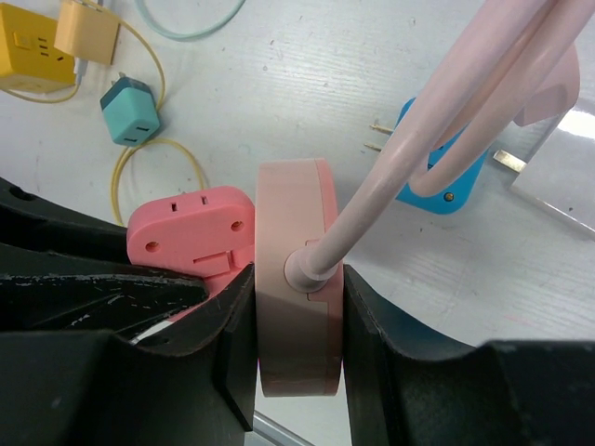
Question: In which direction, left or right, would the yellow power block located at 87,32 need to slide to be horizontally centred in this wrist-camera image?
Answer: Right

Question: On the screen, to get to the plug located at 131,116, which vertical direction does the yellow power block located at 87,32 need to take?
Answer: Down

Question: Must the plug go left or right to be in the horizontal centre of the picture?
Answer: Right

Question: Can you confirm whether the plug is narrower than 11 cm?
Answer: Yes

